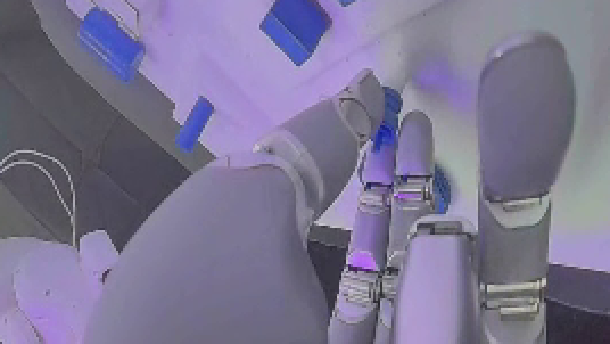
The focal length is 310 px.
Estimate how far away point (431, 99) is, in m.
0.128
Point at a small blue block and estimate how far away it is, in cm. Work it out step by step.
Position in the image: (297, 21)
Endpoints: (276, 1), (318, 43)
Apparent span = √((318 − 276)² + (43 − 1)²) = 59 px
Physical span ≈ 2.0 cm
Depth = focal length × physical span ÷ apparent span = 310 × 2.0 ÷ 59 = 10.5 cm
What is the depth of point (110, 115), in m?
1.147
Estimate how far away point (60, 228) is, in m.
1.000
